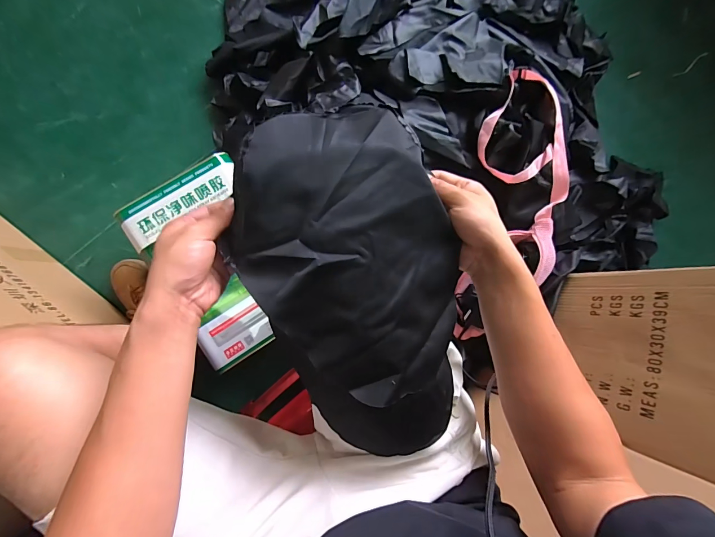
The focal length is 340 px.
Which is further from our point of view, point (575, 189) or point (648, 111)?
point (648, 111)

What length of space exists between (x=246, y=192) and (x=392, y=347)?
20.6 centimetres

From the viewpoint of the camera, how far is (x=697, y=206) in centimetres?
99.3

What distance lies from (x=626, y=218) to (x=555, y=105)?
0.465 m

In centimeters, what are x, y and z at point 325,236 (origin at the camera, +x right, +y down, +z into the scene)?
(-3.1, -3.1, 32.3)

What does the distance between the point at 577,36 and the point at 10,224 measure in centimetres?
141.0

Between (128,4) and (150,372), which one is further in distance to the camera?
(128,4)

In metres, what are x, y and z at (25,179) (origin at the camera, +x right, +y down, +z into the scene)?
(-0.766, -0.205, 0.783)

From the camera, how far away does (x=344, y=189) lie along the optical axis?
1.073ft

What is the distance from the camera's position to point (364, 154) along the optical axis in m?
0.332

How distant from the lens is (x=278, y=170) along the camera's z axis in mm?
318

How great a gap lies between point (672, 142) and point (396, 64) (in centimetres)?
90.7

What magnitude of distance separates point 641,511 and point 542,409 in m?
0.097

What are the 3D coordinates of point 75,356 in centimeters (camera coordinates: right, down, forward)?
(-28.6, 9.0, 34.5)

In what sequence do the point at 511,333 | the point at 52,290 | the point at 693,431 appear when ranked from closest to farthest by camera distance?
the point at 511,333 < the point at 693,431 < the point at 52,290

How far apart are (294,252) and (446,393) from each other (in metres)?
0.222

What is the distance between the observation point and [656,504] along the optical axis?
0.266m

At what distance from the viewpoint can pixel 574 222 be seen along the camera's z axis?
73.1 centimetres

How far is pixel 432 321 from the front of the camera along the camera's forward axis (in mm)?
358

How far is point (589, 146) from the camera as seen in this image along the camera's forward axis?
717 mm

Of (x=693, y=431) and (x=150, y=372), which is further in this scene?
(x=693, y=431)

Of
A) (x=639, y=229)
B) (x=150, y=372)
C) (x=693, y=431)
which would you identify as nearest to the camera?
(x=150, y=372)

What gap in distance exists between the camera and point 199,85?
871 mm
